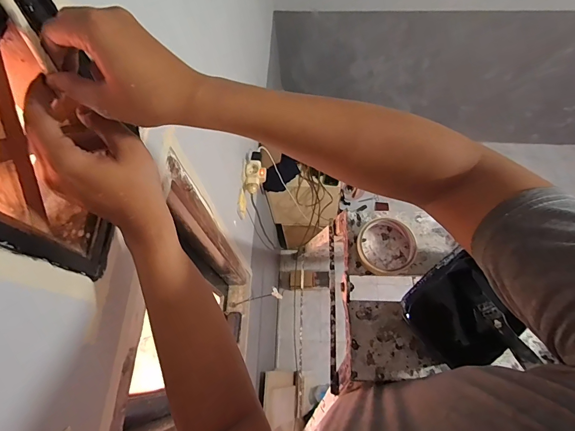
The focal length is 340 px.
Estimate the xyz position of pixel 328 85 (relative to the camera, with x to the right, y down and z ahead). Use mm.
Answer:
(269, -859, 2271)

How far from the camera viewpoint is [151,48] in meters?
0.29

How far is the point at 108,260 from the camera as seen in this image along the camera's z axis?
1.286 ft

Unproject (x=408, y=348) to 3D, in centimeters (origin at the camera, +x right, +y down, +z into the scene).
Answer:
(16.4, 18.1, 46.7)

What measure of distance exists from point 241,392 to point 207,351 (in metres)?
0.06

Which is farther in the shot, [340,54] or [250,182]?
[340,54]

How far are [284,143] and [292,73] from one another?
6.686 ft

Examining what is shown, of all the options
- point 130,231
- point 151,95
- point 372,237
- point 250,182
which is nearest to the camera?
point 151,95

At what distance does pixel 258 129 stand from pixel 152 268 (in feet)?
0.58

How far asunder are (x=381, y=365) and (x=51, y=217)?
17.34 inches

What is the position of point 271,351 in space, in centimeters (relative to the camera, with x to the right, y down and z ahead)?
(-10.3, 85.6, 216.0)

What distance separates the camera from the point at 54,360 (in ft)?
1.02

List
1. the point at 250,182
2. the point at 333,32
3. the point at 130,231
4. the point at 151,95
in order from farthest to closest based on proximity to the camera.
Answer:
the point at 333,32 > the point at 250,182 > the point at 130,231 > the point at 151,95

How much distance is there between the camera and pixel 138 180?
32.1 cm

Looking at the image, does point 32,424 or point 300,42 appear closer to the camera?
point 32,424

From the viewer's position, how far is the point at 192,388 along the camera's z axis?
0.36 meters

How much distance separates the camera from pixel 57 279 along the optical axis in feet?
1.02

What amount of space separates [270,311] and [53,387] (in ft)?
6.42

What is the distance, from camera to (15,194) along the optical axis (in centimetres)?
32.9

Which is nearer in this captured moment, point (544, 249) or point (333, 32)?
point (544, 249)

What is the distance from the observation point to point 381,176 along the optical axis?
0.34m

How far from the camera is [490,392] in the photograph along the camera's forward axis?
0.854 ft

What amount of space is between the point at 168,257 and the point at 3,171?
0.551 feet
